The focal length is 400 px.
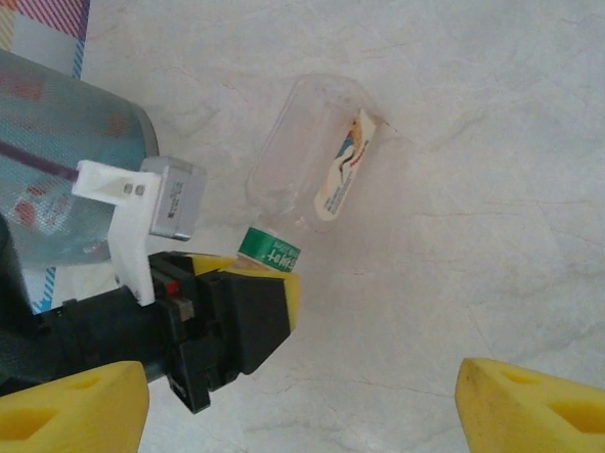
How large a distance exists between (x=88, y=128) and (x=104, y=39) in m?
0.243

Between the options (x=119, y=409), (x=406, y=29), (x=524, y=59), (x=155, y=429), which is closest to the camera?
(x=119, y=409)

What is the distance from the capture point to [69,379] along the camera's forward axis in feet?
0.259

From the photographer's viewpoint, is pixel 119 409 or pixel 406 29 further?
pixel 406 29

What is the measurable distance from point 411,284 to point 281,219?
0.418ft

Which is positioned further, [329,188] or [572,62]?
[329,188]

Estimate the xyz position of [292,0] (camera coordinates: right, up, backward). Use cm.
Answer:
(-0.9, 20.5, -36.4)

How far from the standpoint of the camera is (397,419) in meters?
0.280

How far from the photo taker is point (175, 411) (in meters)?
0.419

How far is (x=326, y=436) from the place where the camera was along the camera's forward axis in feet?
1.025

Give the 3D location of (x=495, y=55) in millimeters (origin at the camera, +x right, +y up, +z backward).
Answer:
(124, 110, -260)

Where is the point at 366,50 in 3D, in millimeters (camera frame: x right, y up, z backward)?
(50, 138, -315)

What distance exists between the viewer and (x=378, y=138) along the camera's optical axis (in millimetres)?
304

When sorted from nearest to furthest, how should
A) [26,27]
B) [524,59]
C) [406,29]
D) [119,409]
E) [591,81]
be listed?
1. [119,409]
2. [591,81]
3. [524,59]
4. [406,29]
5. [26,27]

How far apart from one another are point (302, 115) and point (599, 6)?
207 mm

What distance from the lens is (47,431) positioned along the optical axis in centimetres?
6.0

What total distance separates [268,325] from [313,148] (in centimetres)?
16.3

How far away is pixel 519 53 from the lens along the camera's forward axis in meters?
0.252

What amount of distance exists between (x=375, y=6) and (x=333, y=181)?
0.460ft

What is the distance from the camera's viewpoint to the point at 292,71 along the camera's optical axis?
0.358 m

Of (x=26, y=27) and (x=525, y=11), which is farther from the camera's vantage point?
(x=26, y=27)

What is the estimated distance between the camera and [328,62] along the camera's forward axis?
336 millimetres

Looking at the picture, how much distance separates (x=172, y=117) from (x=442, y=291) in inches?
13.76
